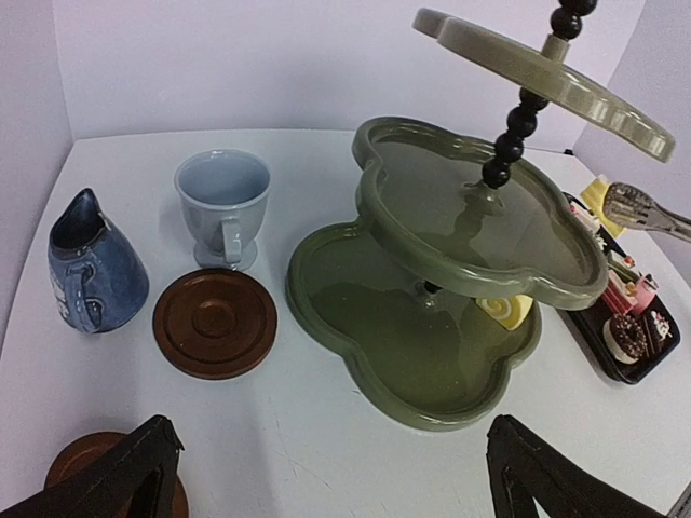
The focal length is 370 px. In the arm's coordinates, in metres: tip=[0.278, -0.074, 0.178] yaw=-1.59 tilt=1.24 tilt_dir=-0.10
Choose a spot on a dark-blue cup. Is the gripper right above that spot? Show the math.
Dark-blue cup: at (99, 280)
Where the gripper would land: (283, 502)
Gap right in the image ≈ -0.164 m
Gap up in the image ≈ 0.132 m
Image right, in the arm's axes = (cos(yaw), sin(yaw)) = (cos(-1.59), sin(-1.59)) = (-0.019, -1.000)
Image up, in the arm's axes = (-sin(yaw), cos(yaw)) = (1.000, -0.019)
Move = gap right × image right + gap up × image up = -0.164 × (-0.019, -1.000) + 0.132 × (1.000, -0.019) = (0.135, 0.161) m
Goal = tip + move = (0.278, -0.074) + (0.135, 0.161) = (0.413, 0.087) m
Distance to move = √(0.135² + 0.161²) = 0.210 m
Lined up (within 0.02 m)? 0.210 ≥ 0.02, so no
